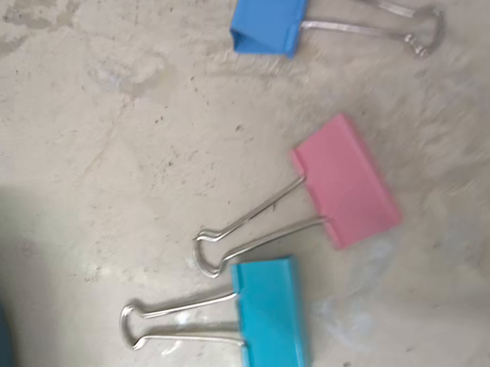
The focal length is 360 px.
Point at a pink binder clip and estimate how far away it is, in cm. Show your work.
Pixel: (357, 211)
Edge pixels: (195, 260), (375, 166)
Size in pixels = sqrt((375 - 195)^2 + (260 - 166)^2) = 203 px
Actual size ≈ 9.6 cm
Depth = focal length * actual size / size in pixels = 360 * 9.6 / 203 = 17.0 cm
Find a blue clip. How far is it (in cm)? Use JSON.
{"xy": [267, 289], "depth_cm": 16.7}
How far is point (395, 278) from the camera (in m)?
0.171
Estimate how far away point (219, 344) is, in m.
0.186
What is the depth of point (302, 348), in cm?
16.0
